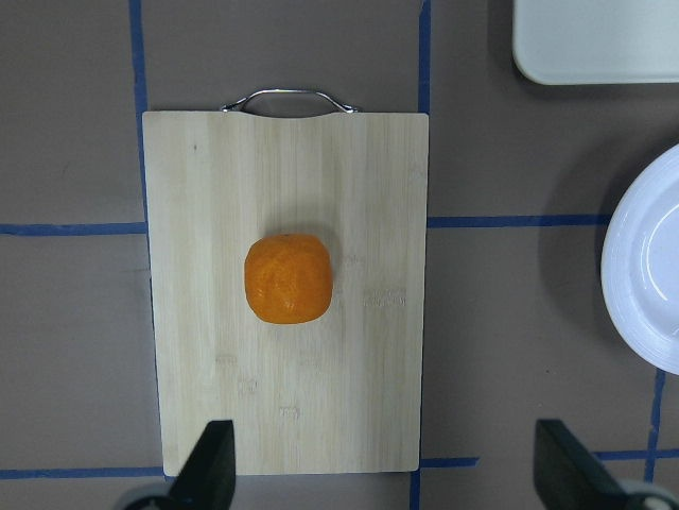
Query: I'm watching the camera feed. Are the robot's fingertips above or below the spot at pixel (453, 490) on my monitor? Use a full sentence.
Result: The robot's fingertips appear above the spot at pixel (453, 490) in the picture.
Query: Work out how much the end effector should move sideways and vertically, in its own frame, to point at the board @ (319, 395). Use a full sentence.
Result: To center the board @ (319, 395) on the tool axis, the gripper moves 0.036 meters left and 0.104 meters down.
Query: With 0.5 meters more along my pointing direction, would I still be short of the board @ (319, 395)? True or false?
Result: False.
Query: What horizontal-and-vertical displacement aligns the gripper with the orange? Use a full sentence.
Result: Relative to where the gripper currently aims, the orange lies 0.054 meters left and 0.022 meters up.
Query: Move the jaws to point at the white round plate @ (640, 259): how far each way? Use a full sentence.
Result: For a straight-on approach to the white round plate, shift the end effector 0.253 meters right and 0.023 meters up.
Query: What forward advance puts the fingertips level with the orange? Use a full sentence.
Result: The forward offset of the orange from the gripper's fingertips along the approach axis is 0.209 meters.
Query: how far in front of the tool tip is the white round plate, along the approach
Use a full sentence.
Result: Depth-wise, along the approach, the white round plate lies in front of the fingers by 0.287 meters.
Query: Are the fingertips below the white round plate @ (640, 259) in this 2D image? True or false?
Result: True.
